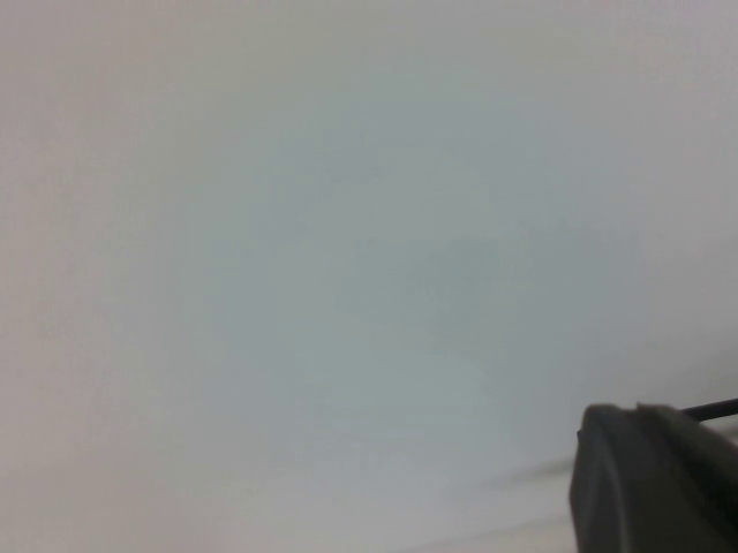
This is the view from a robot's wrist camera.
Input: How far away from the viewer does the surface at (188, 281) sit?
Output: about 20.6 inches
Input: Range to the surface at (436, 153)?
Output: about 19.4 inches
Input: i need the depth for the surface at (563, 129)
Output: about 19.2 inches
